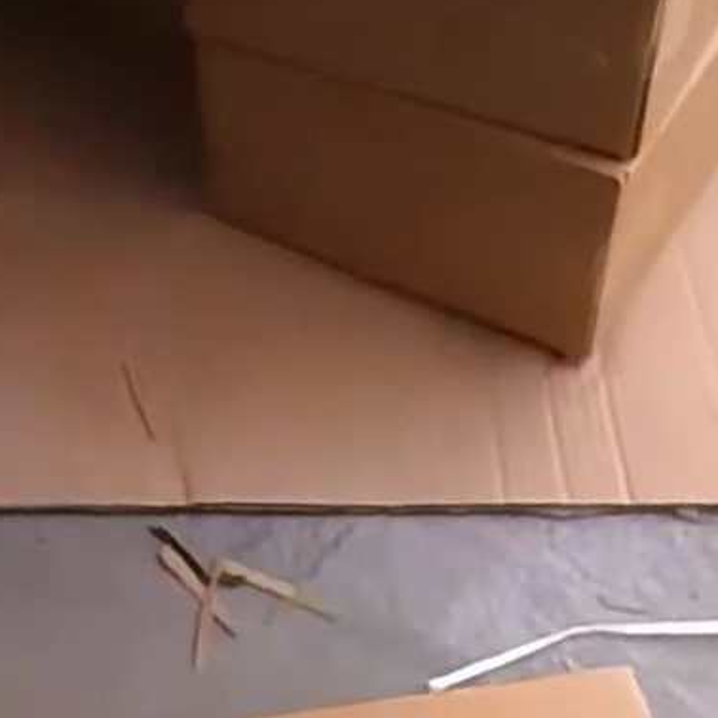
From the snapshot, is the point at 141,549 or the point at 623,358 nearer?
the point at 141,549

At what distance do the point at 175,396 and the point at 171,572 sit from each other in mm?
191

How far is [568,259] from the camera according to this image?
0.643 m

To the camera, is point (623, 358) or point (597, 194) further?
point (623, 358)

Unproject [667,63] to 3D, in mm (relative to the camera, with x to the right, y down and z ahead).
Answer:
(147, -141, 581)

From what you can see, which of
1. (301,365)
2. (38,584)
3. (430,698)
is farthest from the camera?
(301,365)

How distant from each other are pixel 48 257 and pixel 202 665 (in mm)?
324

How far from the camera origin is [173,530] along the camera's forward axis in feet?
2.046

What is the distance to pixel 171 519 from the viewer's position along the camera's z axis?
623mm

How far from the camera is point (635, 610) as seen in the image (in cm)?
59.7

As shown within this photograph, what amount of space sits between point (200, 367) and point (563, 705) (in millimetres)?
334

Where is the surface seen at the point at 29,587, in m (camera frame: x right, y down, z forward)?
(-0.162, 0.112, 0.602)

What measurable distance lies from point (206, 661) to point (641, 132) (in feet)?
1.069

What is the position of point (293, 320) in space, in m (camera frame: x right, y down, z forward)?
(-0.041, -0.024, 0.753)

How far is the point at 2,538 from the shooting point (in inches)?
24.35

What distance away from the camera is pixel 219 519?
62.3 centimetres

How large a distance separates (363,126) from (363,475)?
0.700 feet

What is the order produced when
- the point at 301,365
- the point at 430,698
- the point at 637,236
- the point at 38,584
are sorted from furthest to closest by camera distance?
1. the point at 301,365
2. the point at 637,236
3. the point at 38,584
4. the point at 430,698

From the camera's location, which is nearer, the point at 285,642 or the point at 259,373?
the point at 285,642

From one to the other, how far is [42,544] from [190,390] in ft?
0.588

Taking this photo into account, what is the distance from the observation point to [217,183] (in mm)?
754

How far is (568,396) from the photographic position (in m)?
0.680

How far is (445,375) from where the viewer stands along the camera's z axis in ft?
2.362
